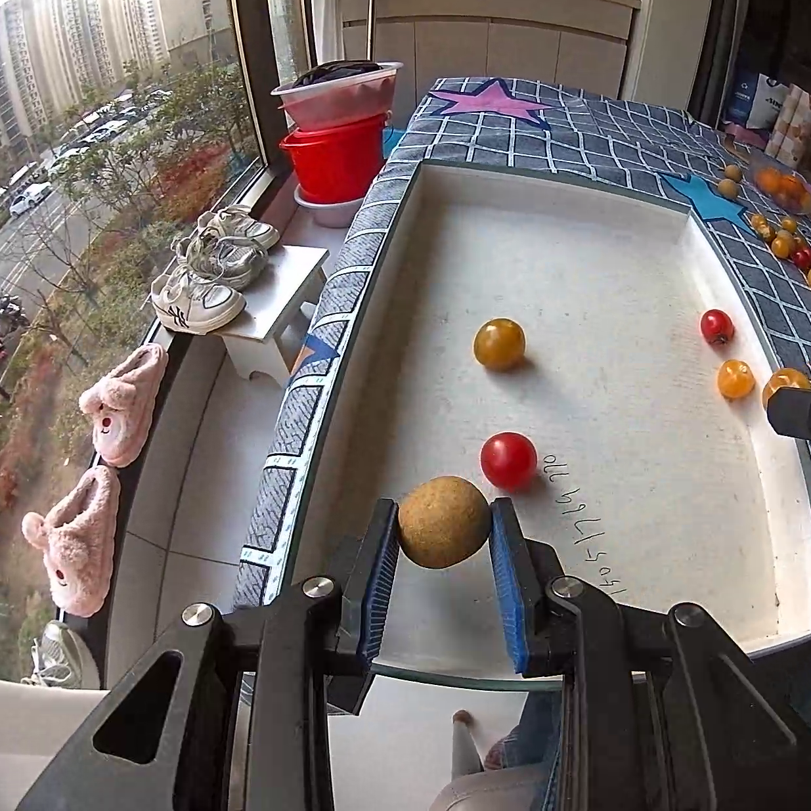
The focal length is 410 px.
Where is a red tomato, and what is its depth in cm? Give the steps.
Pixel: (507, 456)
Opposite edges: (500, 433), (518, 488)
Apparent size = sqrt((518 - 500)**2 + (488 - 433)**2) = 58 px
Actual size ~ 2.1 cm
Depth = focal length * actual size / apparent size = 410 * 2.1 / 58 = 14.8 cm
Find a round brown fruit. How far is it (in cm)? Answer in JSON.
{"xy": [445, 519], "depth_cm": 10.6}
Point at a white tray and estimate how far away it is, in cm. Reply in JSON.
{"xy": [693, 504], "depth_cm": 15.1}
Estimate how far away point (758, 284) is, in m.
0.25
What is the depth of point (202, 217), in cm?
77.0
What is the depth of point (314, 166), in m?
1.00
